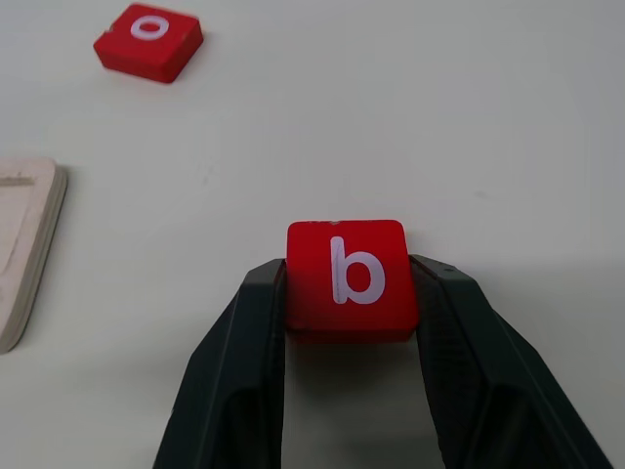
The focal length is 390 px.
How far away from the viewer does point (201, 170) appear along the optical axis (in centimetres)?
13.2

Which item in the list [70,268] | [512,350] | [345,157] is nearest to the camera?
[512,350]

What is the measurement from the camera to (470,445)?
0.215 feet

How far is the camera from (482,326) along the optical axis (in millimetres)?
66

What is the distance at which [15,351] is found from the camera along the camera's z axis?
0.323 feet

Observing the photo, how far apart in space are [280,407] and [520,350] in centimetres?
4.3

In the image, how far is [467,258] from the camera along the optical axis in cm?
12.0

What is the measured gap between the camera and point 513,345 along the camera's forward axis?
0.210 feet

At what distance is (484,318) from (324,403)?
0.05 metres

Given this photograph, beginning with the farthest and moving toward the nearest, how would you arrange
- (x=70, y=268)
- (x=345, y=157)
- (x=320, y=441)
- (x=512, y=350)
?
(x=345, y=157)
(x=70, y=268)
(x=320, y=441)
(x=512, y=350)

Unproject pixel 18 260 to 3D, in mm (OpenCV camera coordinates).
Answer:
(-79, 7, 104)

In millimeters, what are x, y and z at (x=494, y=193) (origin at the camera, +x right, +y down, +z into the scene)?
(65, -14, 134)

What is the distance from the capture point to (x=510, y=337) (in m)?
0.07

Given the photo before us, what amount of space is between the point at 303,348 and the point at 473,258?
0.198 feet

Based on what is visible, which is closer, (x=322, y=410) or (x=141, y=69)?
(x=322, y=410)

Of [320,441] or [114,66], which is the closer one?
[320,441]

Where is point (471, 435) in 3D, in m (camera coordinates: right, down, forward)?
(0.028, 0.034, 0.065)

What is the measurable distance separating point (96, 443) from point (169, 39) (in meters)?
0.14

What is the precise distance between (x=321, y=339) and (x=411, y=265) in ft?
0.09

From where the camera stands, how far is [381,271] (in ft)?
0.31

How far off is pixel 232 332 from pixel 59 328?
65 mm

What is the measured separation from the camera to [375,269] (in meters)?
0.09

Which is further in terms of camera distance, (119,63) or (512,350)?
(119,63)
